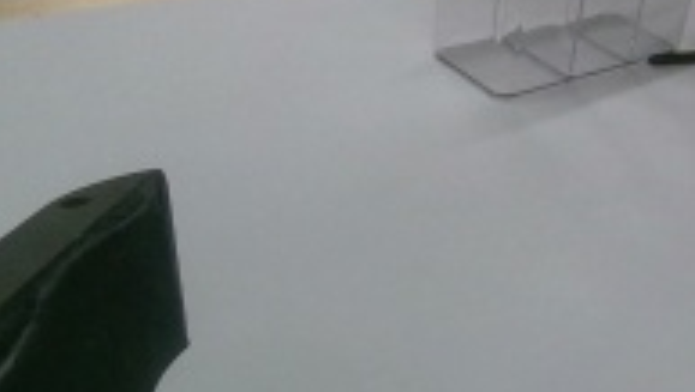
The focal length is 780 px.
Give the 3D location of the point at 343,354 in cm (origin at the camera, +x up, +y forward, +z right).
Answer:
(-4.5, 22.7, 0.0)

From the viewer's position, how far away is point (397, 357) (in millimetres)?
224

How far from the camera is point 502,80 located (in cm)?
34.3

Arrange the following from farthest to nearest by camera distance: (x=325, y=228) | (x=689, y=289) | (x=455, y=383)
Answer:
1. (x=325, y=228)
2. (x=689, y=289)
3. (x=455, y=383)

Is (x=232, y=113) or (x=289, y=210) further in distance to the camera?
(x=232, y=113)

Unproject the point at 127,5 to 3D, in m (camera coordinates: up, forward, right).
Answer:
(0.102, 0.430, -0.115)

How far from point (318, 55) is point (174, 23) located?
8.2 centimetres

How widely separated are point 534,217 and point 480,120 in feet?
0.230

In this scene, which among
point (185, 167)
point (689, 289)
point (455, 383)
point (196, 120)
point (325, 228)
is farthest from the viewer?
point (196, 120)

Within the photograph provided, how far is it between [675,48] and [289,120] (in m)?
0.210

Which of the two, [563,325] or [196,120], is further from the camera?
[196,120]

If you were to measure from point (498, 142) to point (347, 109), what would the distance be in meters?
0.068

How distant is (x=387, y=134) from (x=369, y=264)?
0.269ft

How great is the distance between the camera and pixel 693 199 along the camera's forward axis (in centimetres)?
28.5

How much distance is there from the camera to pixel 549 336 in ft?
0.752

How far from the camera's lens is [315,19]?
421 mm

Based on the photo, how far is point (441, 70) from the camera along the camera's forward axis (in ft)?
1.221

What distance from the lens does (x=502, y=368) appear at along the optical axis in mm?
220

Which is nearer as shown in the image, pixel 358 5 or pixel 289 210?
pixel 289 210

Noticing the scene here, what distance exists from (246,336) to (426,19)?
24.5cm

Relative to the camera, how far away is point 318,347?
22.8cm

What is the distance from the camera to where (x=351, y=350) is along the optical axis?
0.746ft

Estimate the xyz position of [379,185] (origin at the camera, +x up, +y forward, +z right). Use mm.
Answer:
(4, 294, 13)
